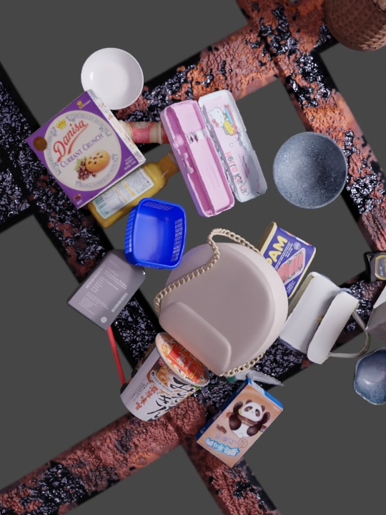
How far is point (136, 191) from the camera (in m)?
1.125
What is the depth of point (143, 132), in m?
1.129
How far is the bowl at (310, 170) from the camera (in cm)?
119.6
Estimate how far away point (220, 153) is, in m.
1.141
